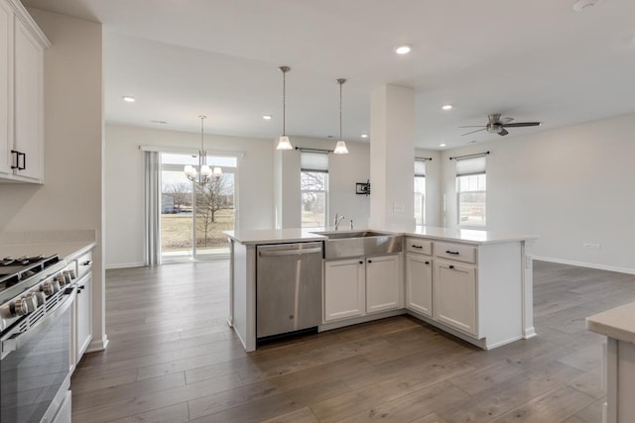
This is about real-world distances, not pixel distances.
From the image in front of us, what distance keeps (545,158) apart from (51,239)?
8.02 metres

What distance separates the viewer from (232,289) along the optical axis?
3.02 m

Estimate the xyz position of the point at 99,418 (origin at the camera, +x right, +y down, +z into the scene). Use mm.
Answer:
(-1232, 1174, 1714)

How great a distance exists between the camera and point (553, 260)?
247 inches

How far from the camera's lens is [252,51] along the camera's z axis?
2982 millimetres

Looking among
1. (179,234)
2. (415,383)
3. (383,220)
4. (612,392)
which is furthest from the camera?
(179,234)

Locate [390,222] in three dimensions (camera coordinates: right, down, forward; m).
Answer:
(0.94, 0.14, 3.88)

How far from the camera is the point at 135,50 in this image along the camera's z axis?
3.03 m

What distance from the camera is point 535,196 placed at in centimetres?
654

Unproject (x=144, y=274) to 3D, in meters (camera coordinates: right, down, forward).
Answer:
(-2.99, 1.10, 5.23)

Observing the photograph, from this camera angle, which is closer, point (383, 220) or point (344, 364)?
point (344, 364)

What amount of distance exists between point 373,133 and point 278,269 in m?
2.38

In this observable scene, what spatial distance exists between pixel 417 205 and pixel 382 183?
17.4 ft

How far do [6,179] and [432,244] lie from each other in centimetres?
333

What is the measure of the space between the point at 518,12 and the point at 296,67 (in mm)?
2091

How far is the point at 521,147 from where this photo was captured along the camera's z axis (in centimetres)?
675

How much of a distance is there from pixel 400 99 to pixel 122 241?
564 centimetres

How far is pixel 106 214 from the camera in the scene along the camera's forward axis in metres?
5.82

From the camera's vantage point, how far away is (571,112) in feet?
16.5

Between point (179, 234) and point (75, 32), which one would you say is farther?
point (179, 234)

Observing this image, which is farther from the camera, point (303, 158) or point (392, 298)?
point (303, 158)

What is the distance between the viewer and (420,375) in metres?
2.17

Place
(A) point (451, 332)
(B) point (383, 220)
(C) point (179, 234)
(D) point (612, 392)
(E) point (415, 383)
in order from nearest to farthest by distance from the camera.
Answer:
(D) point (612, 392) < (E) point (415, 383) < (A) point (451, 332) < (B) point (383, 220) < (C) point (179, 234)
